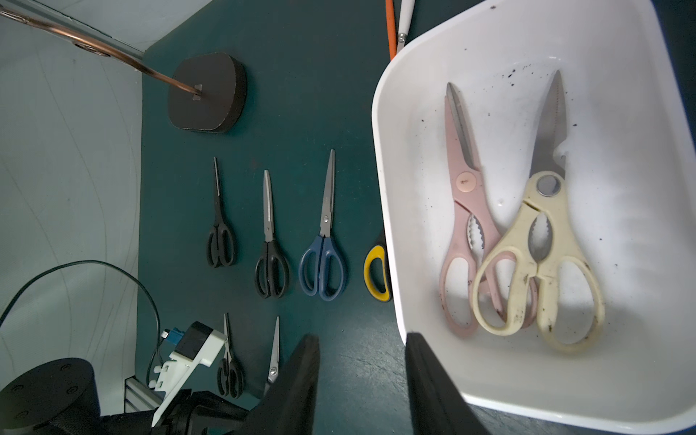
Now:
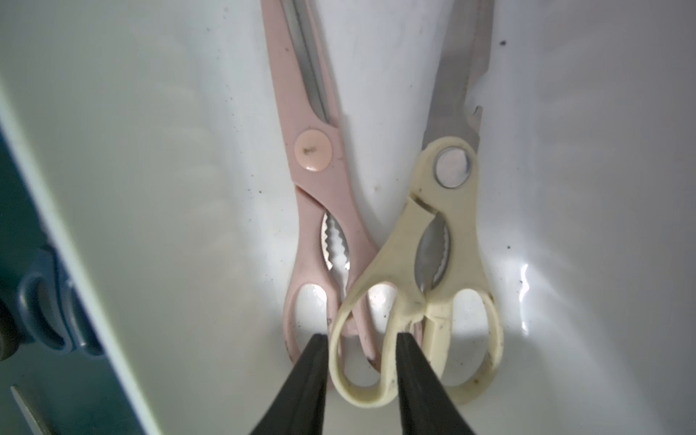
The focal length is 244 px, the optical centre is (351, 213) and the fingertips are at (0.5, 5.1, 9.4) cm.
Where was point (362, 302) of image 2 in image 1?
[492, 271]
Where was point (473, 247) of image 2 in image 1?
[568, 232]
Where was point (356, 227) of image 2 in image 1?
[489, 222]
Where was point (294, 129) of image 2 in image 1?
[456, 172]
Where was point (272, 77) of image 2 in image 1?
[446, 151]
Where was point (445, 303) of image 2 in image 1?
[552, 266]
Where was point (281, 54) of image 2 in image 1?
[452, 141]
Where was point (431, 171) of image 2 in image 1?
[535, 188]
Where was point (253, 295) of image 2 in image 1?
[422, 265]
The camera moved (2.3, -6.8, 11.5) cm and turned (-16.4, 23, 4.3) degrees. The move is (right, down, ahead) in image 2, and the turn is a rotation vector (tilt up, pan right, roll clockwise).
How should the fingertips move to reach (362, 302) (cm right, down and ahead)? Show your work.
Same point in image 1: (492, 271)
Lens distortion: small
Without the rotation = (492, 271) rotated by (16.4, -23, -4.3) degrees = (380, 191)
Parallax in y = 191 − 302 = -111 px
Pixels from centre = 191 − 213 = -22 px
Depth = (focal length × move down − pixels from centre × move ahead) / parallax = (244 × (-6.8) − (-22) × 11.5) / (-111) = (-1659.2 − (-253)) / (-111) = -1406.2 / (-111) = 12.7 cm
Right of the camera ≈ 0.6 cm
Down from the camera ≈ 4.3 cm
Offset = (right, down, depth) − fingertips = (0.6, 4.3, 12.7) − (0.5, 5.1, 9.4) = (0.1, -0.8, 3.3) cm
Is that point where the fingertips would close? no
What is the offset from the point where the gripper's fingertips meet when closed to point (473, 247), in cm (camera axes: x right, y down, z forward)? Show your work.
Same point in image 1: (568, 232)
Lens distortion: small
Without the rotation = (568, 232) rotated by (16.4, -23, -4.3) degrees = (434, 154)
Parallax in y = 154 − 247 = -93 px
Pixels from centre = 154 − 213 = -59 px
Depth = (focal length × move down − pixels from centre × move ahead) / parallax = (244 × (-6.8) − (-59) × 11.5) / (-93) = (-1659.2 − (-678.5)) / (-93) = -980.7 / (-93) = 10.5 cm
Right of the camera = (x − centre x) × depth / focal length = (473 − 351) × 10.5 / 244 = 5.2 cm
Down from the camera = (y − centre y) × depth / focal length = (247 − 213) × 10.5 / 244 = 1.5 cm
Offset = (right, down, depth) − fingertips = (5.2, 1.5, 10.5) − (0.5, 5.1, 9.4) = (4.7, -3.6, 1.1) cm
Is that point where the fingertips would close? no
